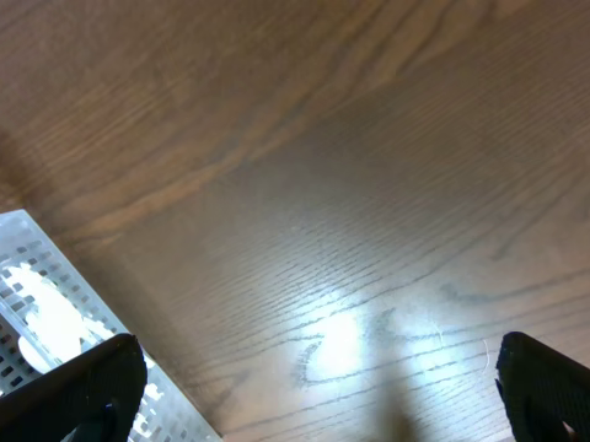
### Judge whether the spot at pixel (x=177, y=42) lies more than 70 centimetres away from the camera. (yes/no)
No

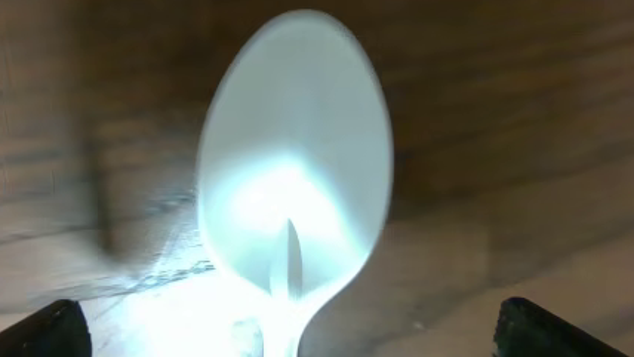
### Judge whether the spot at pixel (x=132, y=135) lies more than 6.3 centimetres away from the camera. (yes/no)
Yes

